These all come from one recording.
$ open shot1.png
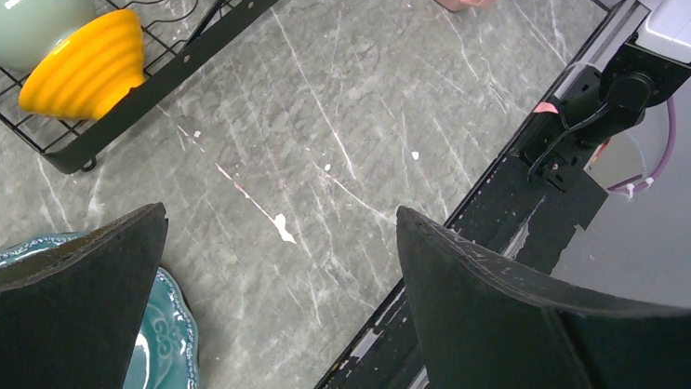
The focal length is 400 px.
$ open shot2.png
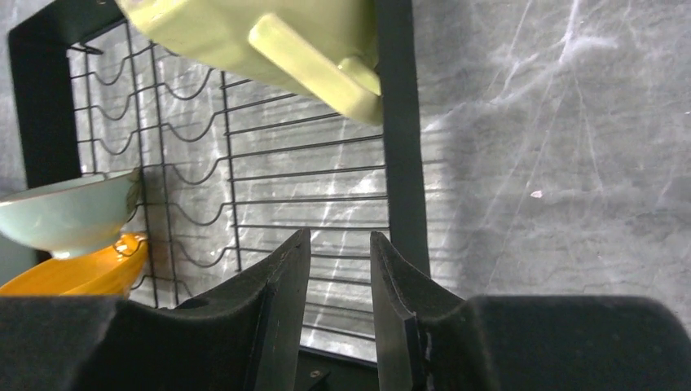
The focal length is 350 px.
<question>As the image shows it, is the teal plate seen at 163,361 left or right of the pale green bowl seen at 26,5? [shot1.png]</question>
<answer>right</answer>
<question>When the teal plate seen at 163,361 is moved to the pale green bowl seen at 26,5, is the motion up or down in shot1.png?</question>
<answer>up</answer>
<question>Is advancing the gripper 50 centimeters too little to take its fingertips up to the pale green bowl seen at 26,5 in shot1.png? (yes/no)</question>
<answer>no</answer>
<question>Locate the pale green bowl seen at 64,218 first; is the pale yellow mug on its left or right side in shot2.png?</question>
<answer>right</answer>
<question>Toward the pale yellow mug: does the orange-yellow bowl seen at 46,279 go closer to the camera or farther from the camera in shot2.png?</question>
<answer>closer</answer>
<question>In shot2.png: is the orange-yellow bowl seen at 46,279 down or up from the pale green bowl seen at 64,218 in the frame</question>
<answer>down</answer>
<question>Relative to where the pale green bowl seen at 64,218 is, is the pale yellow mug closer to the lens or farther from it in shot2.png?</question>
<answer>closer</answer>
